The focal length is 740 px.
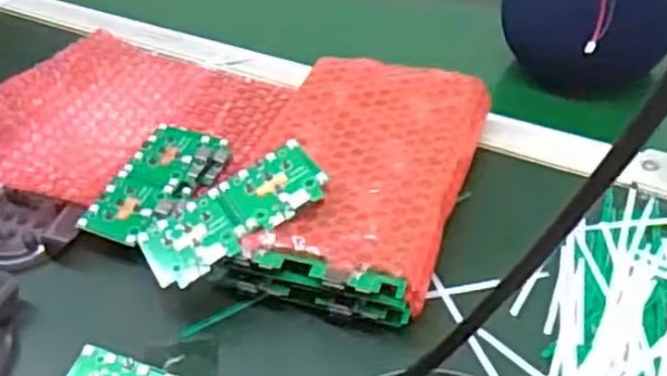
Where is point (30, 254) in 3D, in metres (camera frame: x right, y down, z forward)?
(-0.208, 0.045, 0.502)

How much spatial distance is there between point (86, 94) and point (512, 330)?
1.264ft

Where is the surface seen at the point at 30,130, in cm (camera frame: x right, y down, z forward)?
(-22.8, -4.3, 54.5)

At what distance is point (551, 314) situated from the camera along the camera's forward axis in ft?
1.422

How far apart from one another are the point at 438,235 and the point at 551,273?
0.075 meters

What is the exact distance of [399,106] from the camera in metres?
0.524

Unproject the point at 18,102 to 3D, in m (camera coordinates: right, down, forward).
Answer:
(-0.240, -0.065, 0.549)

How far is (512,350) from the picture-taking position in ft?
1.361

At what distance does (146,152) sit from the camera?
544 millimetres

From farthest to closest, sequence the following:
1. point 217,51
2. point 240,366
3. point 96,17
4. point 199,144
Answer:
point 96,17, point 217,51, point 199,144, point 240,366

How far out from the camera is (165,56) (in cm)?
65.7

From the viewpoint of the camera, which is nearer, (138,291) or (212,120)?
(138,291)

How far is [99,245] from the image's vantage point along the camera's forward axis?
1.655 ft

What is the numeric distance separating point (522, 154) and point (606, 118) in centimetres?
14.4

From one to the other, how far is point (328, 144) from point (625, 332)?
8.22 inches

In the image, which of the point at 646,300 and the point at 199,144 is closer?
the point at 646,300

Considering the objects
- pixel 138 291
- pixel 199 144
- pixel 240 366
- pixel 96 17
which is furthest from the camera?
pixel 96 17

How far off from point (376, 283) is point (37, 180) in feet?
0.845

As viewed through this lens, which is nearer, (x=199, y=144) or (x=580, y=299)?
(x=580, y=299)

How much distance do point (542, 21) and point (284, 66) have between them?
228 millimetres

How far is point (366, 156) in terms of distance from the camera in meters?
0.482

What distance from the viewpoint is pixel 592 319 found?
16.83 inches

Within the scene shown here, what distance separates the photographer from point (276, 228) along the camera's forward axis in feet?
1.440
